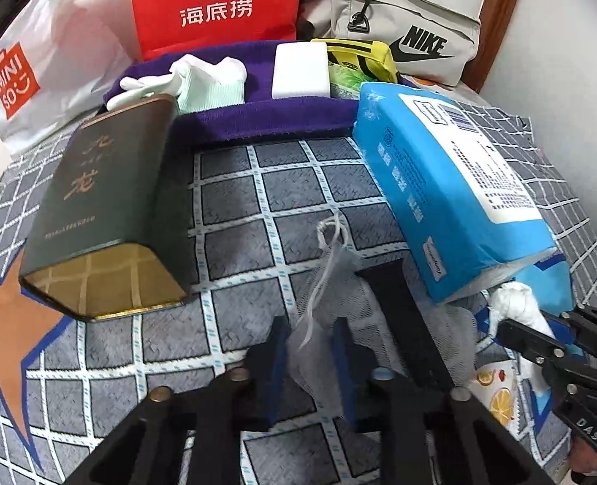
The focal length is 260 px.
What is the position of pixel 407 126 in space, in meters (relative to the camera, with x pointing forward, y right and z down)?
(0.134, 0.064, -0.070)

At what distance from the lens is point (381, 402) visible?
66 millimetres

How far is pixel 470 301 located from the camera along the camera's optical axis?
13.5 cm

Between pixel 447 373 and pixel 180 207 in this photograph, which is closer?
pixel 447 373

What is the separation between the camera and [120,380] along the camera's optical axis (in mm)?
97

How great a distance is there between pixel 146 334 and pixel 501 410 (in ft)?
0.666

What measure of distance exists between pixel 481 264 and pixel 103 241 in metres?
0.148

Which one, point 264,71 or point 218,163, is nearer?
point 218,163

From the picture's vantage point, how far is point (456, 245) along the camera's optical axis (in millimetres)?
106

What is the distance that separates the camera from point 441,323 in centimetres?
12.6

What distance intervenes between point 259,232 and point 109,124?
118 millimetres

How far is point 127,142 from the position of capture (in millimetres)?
101

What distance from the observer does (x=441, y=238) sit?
0.117 m

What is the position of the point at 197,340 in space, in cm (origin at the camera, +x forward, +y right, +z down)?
(11.5, -5.0, 4.7)

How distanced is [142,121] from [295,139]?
0.123 m

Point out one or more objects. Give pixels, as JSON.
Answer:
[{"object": "mesh pouch", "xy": [313, 325]}]

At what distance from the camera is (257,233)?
0.494 ft

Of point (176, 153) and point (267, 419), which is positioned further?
point (176, 153)
